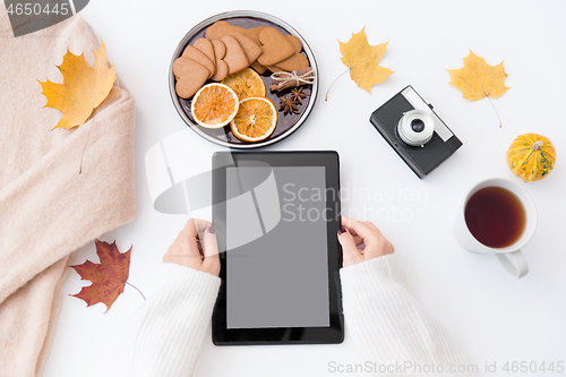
Tell me the width of the small yellow pumpkin seen at 531,156 in the real world. Give it in metres. 0.064 m
Is the tablet computer seen at 277,248 more than 0.09 m wide, edge to edge? (Y/N) Y
Planning a pinch grasp on the dried orange slice seen at 214,105: how wide is it, in metres? 0.062 m
What's the minimum gripper opening that fits around the white teacup seen at 508,251, in metres? 0.125 m
The vintage film camera seen at 414,131 or the tablet computer seen at 277,248: which one's larger? the tablet computer
